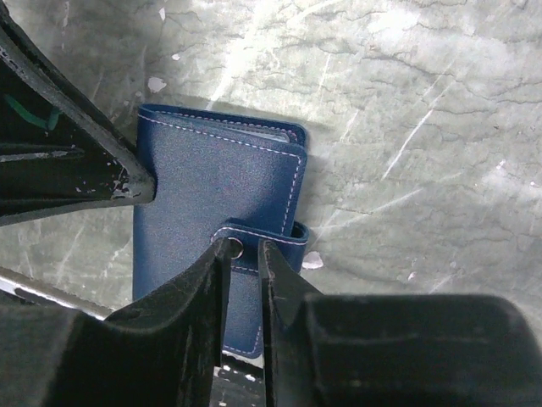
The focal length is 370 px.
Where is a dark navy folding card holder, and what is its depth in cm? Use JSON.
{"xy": [225, 160], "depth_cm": 14.7}
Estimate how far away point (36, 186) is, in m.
0.133
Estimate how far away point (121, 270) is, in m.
0.206
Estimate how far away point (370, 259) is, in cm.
16.3
